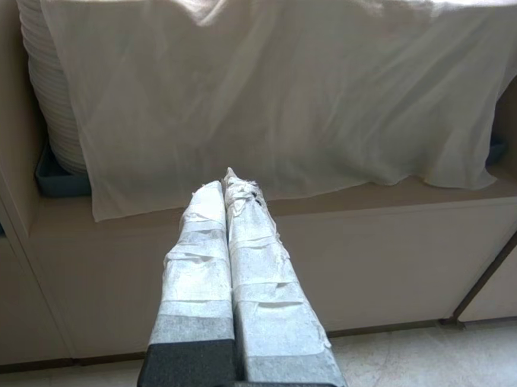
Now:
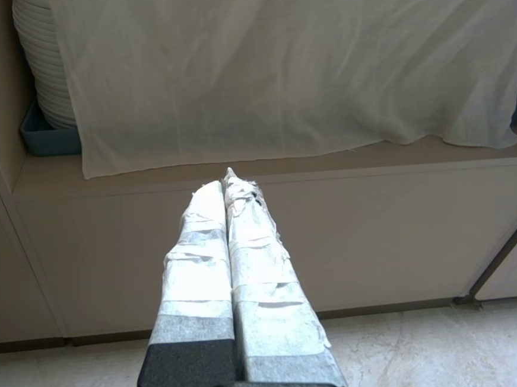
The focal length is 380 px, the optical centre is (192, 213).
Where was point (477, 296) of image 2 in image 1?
[460, 318]
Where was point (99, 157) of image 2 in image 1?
[108, 200]
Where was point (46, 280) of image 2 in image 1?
[57, 309]
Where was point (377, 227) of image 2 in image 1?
[363, 260]
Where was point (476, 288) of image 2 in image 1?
[460, 310]
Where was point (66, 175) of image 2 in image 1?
[78, 218]
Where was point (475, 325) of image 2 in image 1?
[458, 345]
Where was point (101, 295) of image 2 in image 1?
[108, 321]
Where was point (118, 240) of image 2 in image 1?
[125, 274]
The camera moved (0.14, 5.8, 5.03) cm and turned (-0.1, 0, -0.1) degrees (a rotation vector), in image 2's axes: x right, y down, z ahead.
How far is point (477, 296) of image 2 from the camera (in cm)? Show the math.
Match in image 1: (460, 318)
Lens distortion: small
Corrected for the turn = (460, 318) rotated by (0.1, 0, 0.1) degrees = (460, 318)
Shift in y = 318 - 296 = 22 px
Pixels from centre = 318 - 213 = 105 px
Depth = (focal length * move down - pixels from centre * move ahead) / shift = (380 * 5.8 - 105 * 5.03) / 22 = (2204 - 528.15) / 22 = 1675.85 / 22 = 76.2 cm
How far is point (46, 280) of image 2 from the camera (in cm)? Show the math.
Match in image 1: (57, 309)
Lens distortion: small
Corrected for the turn = (57, 309) rotated by (0.1, 0, 0.1) degrees = (57, 308)
Shift in y = 308 - 280 = 28 px
Pixels from centre = 308 - 213 = 95 px
Depth = (focal length * move down - pixels from centre * move ahead) / shift = (380 * 5.8 - 95 * 5.03) / 28 = (2204 - 477.85) / 28 = 1726.15 / 28 = 61.6 cm
